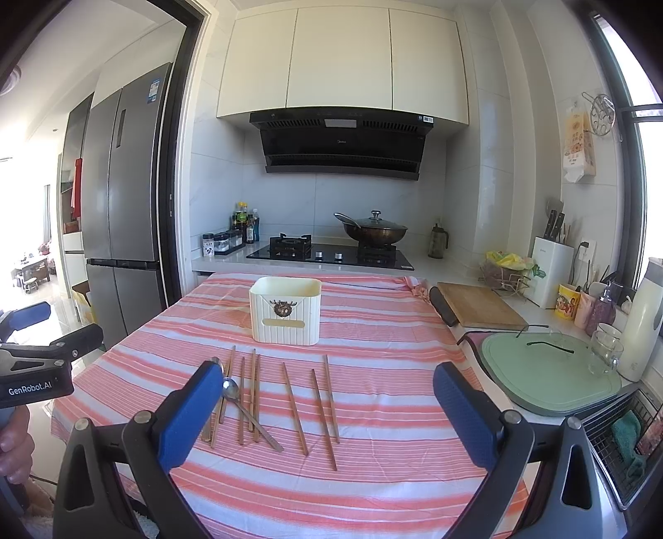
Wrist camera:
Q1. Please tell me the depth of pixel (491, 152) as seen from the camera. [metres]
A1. About 0.819 metres.

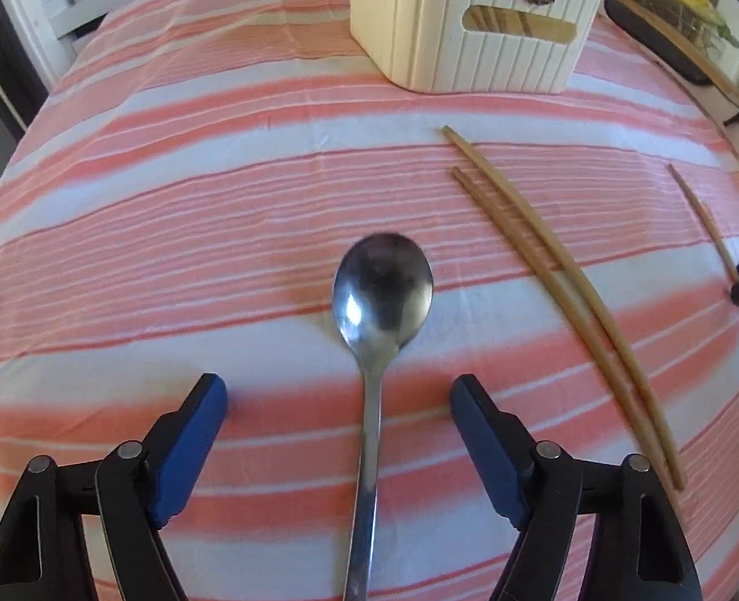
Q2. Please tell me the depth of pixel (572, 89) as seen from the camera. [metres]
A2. About 0.214 metres.

